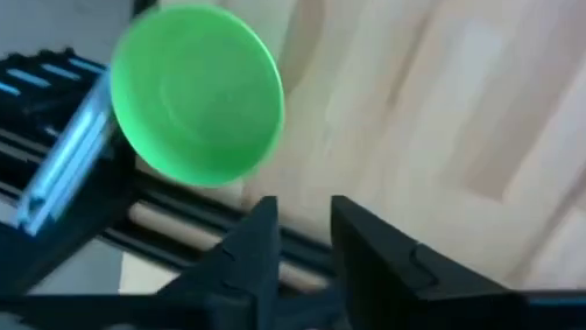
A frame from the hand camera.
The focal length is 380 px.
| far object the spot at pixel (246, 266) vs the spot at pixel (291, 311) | spot at pixel (291, 311) |
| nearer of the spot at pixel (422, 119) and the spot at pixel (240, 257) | spot at pixel (240, 257) |
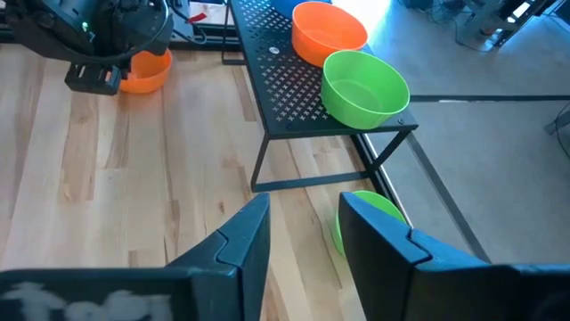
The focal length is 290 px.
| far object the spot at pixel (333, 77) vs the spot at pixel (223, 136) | spot at pixel (223, 136) |
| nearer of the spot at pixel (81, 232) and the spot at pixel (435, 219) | spot at pixel (81, 232) |
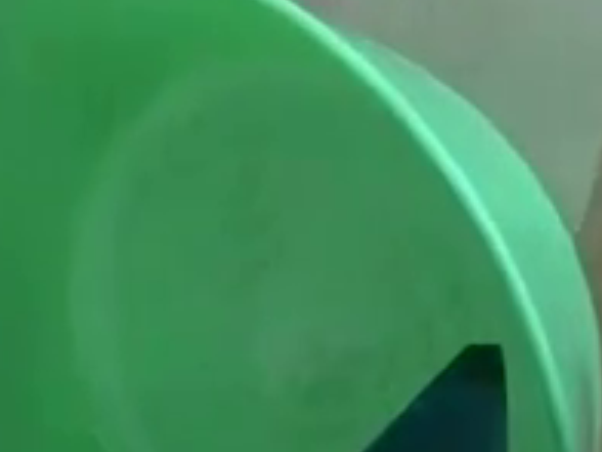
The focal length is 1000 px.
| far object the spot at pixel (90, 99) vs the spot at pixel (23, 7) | spot at pixel (90, 99) |
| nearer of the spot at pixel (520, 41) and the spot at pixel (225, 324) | spot at pixel (520, 41) |
